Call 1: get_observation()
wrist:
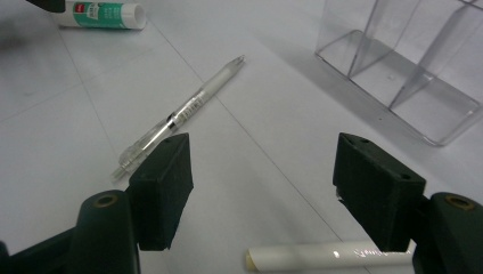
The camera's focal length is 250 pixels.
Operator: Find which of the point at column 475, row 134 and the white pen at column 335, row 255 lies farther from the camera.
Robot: point at column 475, row 134
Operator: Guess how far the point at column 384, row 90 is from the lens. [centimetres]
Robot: 19.9
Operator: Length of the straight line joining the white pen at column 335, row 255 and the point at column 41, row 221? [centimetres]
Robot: 19.0
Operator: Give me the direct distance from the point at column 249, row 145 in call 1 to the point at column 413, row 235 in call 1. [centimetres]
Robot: 12.4
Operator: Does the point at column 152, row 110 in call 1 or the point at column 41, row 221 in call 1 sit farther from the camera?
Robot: point at column 152, row 110 in call 1
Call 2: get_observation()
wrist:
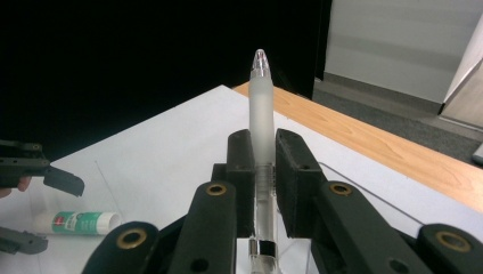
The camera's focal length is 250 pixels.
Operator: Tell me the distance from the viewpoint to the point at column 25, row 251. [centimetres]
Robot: 21.8
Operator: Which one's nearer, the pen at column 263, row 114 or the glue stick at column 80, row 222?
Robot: pen
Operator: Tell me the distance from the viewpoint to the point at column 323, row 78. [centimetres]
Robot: 185.0
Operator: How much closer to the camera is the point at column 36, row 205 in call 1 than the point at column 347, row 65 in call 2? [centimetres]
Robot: 150.1
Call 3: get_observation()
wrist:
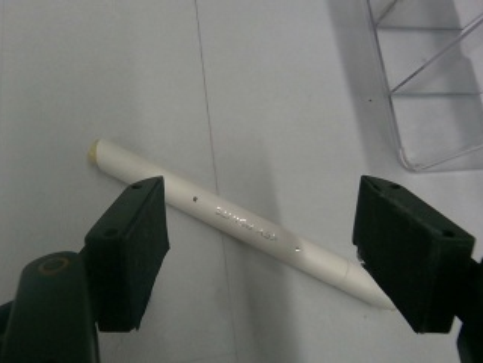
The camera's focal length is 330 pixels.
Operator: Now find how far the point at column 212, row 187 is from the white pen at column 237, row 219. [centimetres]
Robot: 2.1
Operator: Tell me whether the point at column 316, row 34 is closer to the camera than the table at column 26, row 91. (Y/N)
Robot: N.
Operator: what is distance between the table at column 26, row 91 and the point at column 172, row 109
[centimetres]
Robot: 6.6
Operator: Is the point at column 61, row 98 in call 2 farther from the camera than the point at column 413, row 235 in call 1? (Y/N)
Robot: Y.
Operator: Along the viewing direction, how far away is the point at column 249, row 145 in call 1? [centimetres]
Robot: 18.5
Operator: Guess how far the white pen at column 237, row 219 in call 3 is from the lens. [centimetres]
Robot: 13.8
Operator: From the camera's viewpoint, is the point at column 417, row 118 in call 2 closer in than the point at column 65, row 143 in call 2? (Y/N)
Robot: N.
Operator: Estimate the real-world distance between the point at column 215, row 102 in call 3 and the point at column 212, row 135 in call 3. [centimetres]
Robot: 1.7
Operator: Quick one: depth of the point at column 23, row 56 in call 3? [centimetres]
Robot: 14.8
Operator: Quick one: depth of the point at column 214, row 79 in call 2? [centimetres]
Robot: 104.0
